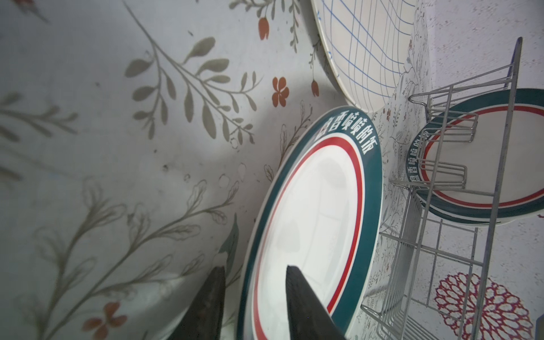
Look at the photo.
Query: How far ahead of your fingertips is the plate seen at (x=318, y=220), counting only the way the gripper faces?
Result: 5.0 centimeters
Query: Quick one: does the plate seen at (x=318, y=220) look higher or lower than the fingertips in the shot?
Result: higher
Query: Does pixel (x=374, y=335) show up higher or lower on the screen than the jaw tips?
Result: lower
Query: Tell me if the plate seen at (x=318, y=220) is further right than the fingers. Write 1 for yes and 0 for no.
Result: 1
